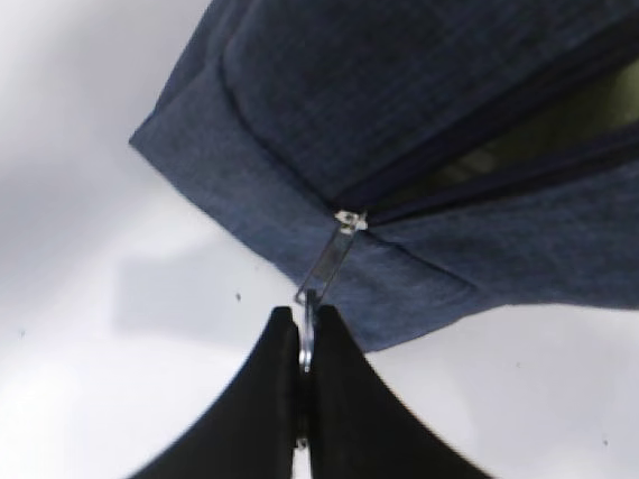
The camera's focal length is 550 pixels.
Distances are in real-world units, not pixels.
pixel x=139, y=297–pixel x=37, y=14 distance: 12 centimeters
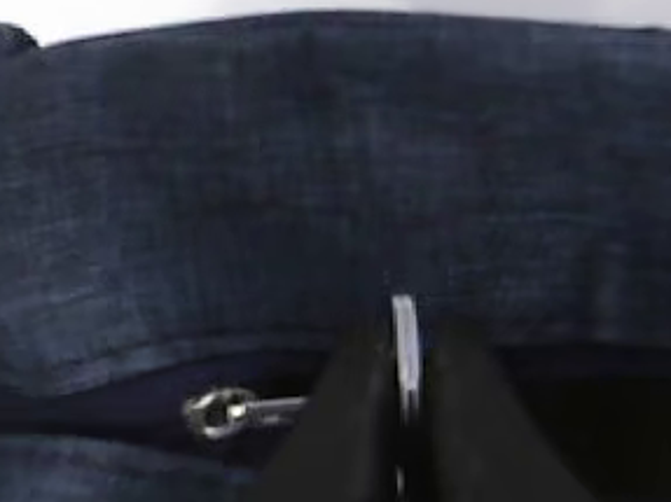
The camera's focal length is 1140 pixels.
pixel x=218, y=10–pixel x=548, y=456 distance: 30 centimeters
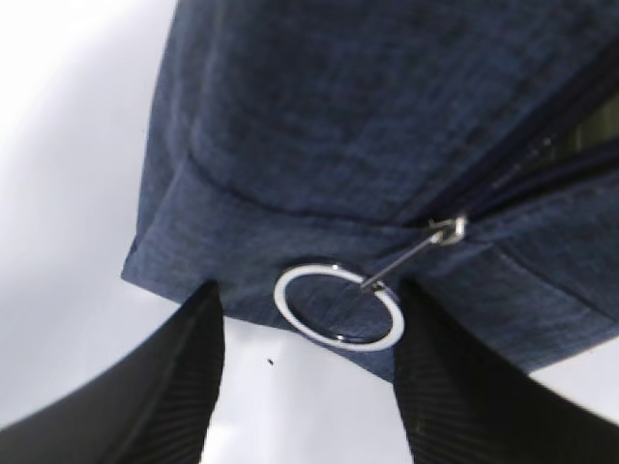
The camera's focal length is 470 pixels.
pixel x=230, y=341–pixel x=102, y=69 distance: 13 centimeters
